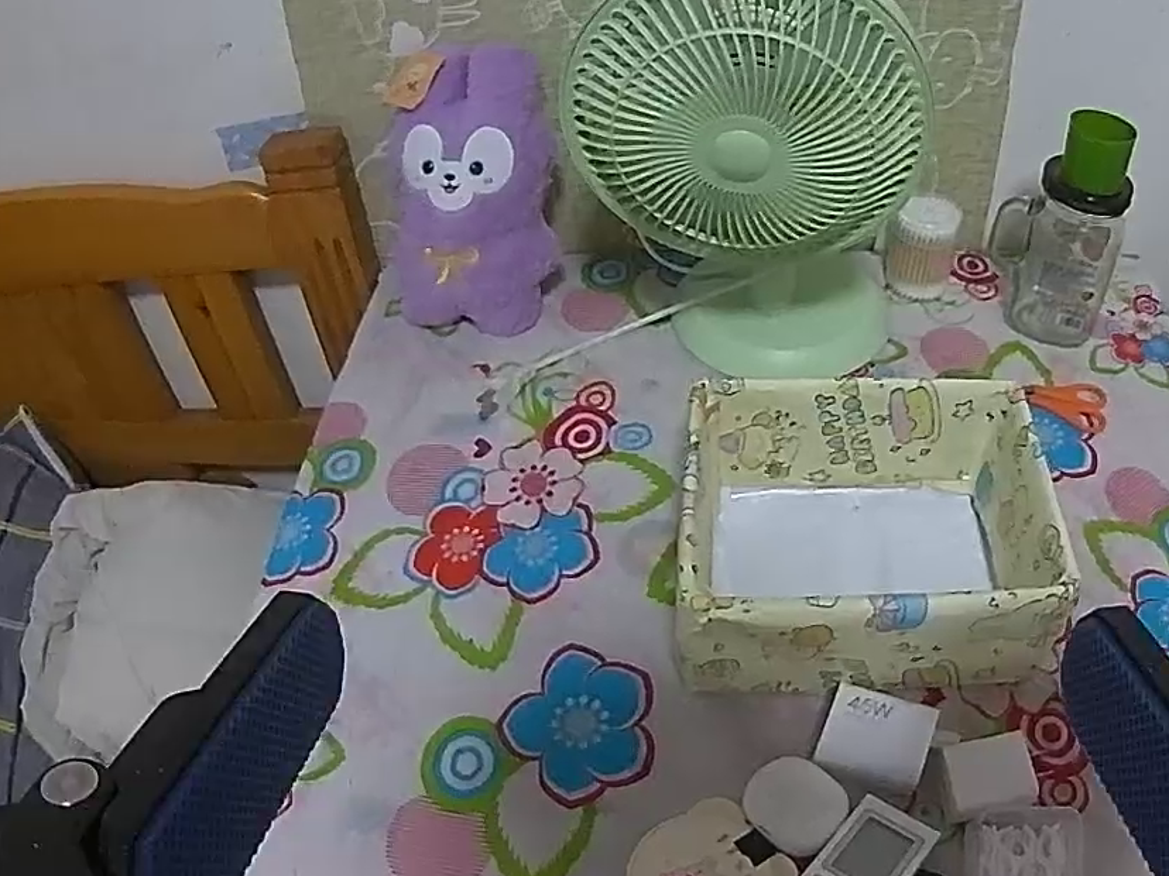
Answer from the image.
1. How far back from the lens is the fabric storage box located at (x=980, y=615)?
A) 82.5 cm
B) 38.3 cm
C) 17.8 cm
B)
2. I'm curious how long the purple plush located at (x=477, y=247) is.
A) 57.3 cm
B) 21.6 cm
C) 35.2 cm
B)
3. Depth of the purple plush located at (x=477, y=247) from the viewer?
A) 262.8 cm
B) 31.3 cm
C) 63.6 cm
D) 129.3 cm
C)
